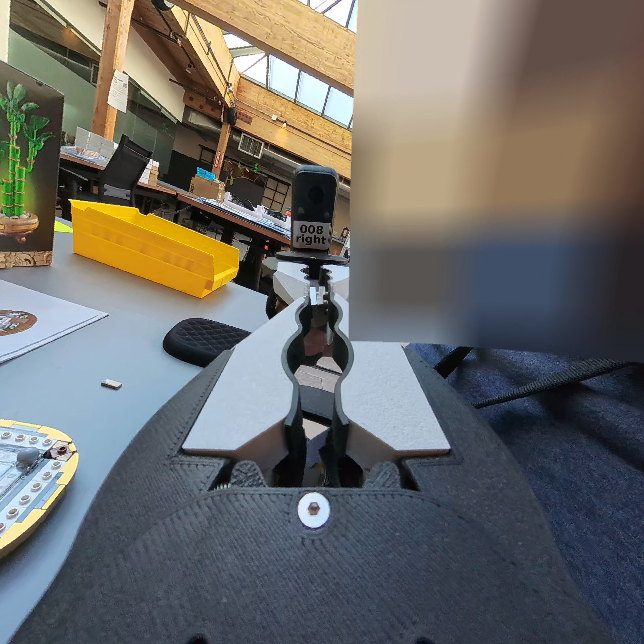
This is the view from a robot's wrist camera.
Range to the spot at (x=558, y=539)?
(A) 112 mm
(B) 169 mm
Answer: (A)
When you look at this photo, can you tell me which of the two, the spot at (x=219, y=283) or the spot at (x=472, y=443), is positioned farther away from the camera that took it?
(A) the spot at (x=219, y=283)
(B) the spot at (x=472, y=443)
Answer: (A)
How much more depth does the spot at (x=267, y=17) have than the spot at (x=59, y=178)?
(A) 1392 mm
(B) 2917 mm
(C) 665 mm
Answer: (A)
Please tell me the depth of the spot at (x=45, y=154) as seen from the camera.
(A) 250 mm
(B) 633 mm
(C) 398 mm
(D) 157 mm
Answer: (C)
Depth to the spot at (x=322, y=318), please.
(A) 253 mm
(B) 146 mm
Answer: (B)
